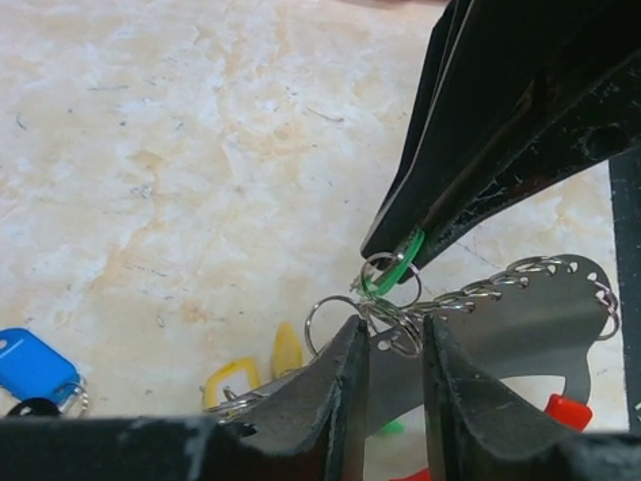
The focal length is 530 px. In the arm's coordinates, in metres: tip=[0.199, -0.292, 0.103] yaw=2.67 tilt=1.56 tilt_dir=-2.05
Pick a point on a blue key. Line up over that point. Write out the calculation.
Blue key: at (14, 357)
Spot straight below the gripper: (386, 448)
Gap right in the image ≈ -0.159 m
Gap up in the image ≈ 0.029 m
Image right, in the arm's axes = (cos(yaw), sin(yaw)) = (cos(2.67), sin(2.67)) = (-0.891, 0.454)
Image up, in the arm's axes = (-sin(yaw), cos(yaw)) = (-0.454, -0.891)
Move = gap right × image right + gap up × image up = -0.159 × (-0.891, 0.454) + 0.029 × (-0.454, -0.891) = (0.129, -0.098) m
Goal = tip + move = (0.199, -0.292) + (0.129, -0.098) = (0.328, -0.390) m
Distance to move = √(0.129² + (-0.098)²) = 0.162 m
Already lined up (within 0.02 m)? 0.162 ≥ 0.02, so no
